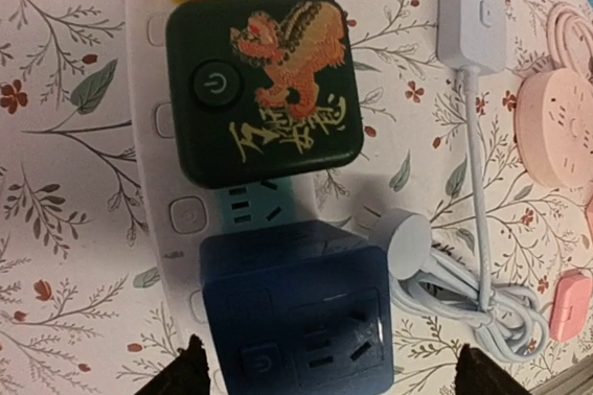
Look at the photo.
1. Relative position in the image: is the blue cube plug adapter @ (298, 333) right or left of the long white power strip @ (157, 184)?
right
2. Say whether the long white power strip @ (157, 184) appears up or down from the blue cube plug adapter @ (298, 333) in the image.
up
